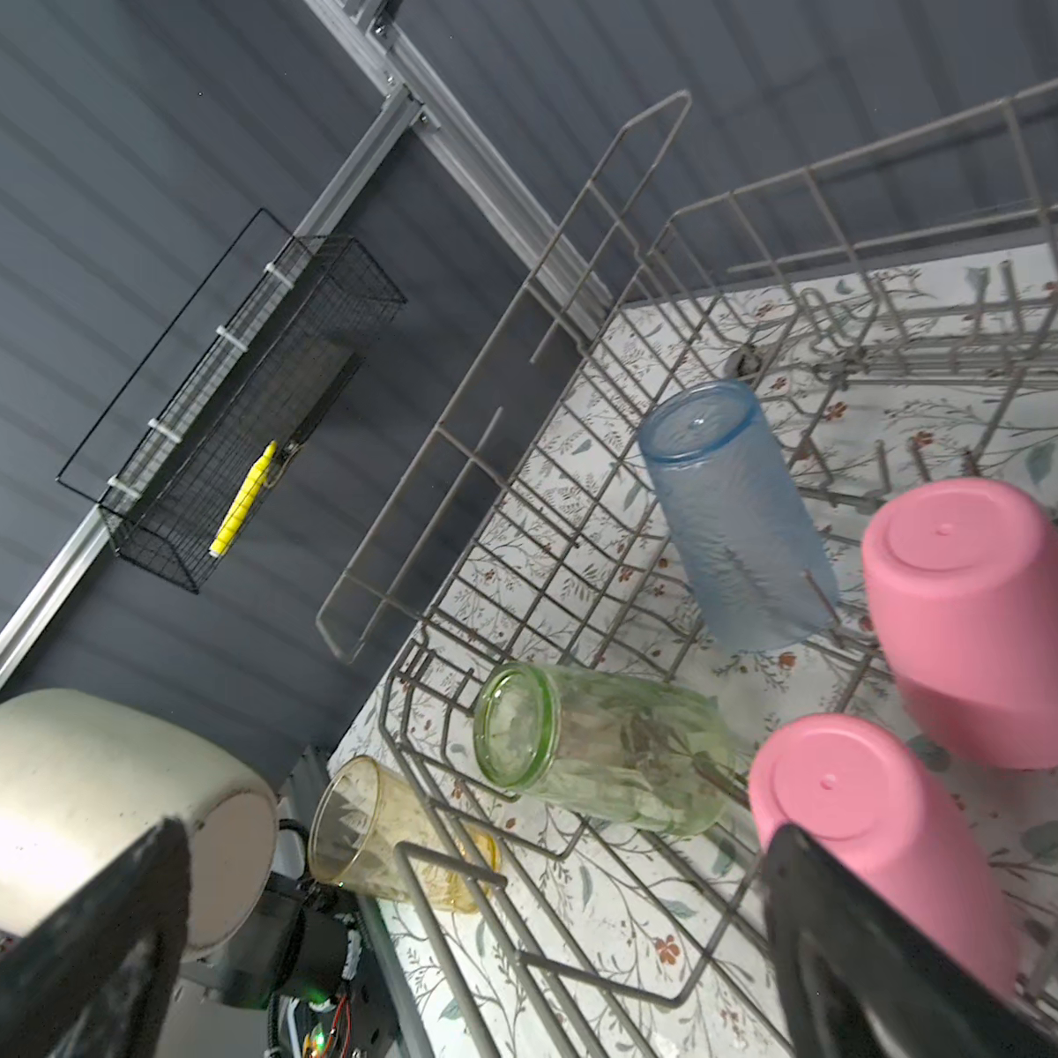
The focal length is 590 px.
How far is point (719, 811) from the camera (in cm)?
34.3
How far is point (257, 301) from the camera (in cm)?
69.2
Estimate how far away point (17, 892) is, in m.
0.184
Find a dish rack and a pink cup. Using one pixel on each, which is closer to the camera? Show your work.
Dish rack: at (639, 960), depth ≈ 36.9 cm
Pink cup: at (986, 611), depth ≈ 21.6 cm
Compare the depths: 21.6 < 36.9
Answer: pink cup
